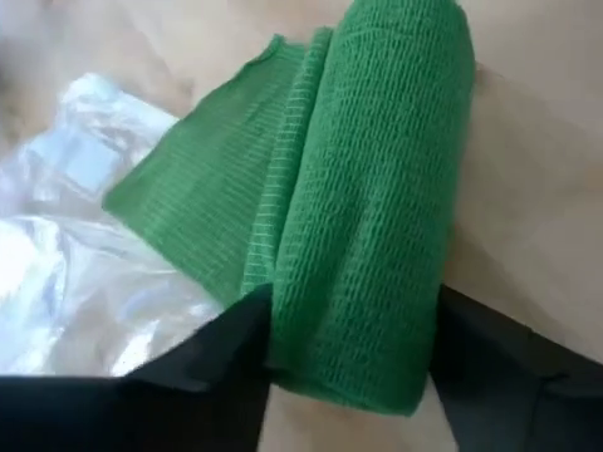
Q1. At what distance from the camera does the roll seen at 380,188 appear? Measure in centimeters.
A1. 8.7 cm.

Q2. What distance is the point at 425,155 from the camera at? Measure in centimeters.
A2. 8.9 cm.

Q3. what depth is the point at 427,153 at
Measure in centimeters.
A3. 8.9 cm.

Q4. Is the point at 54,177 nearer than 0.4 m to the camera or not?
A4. Yes.

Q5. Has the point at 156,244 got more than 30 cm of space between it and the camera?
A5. No.

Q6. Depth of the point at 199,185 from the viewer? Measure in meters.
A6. 0.158 m.

